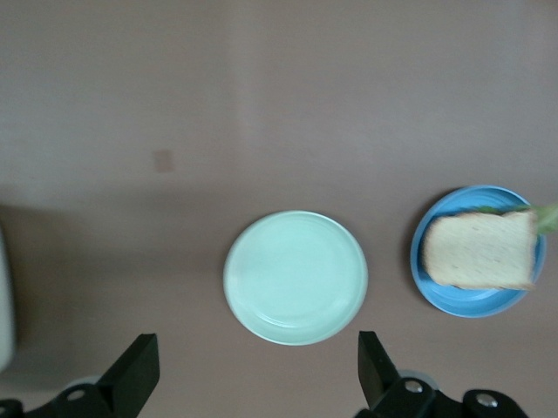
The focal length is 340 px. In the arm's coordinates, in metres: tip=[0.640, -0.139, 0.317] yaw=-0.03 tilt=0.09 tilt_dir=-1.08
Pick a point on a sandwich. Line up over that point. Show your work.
Sandwich: pixel (479, 251)
Going straight down, the gripper lands at: (263, 220)
Gap right in the picture ~ 0.295 m
Gap up in the picture ~ -0.047 m
Picture right, in the arm's axes = (cos(yaw), sin(yaw)) = (cos(-0.03), sin(-0.03)) = (1.000, -0.030)
Picture up, in the arm's axes = (-sin(yaw), cos(yaw)) = (0.030, 1.000)
Move = gap right * picture right + gap up * picture up = 0.295 * (1.000, -0.030) + (-0.047) * (0.030, 1.000) = (0.294, -0.056) m
Target = tip + move = (0.640, -0.139) + (0.294, -0.056) = (0.934, -0.195) m
Distance to move = sqrt(0.294**2 + (-0.056)**2) = 0.299 m
Lined up already (within 0.02 m)? 0.299 >= 0.02, so no
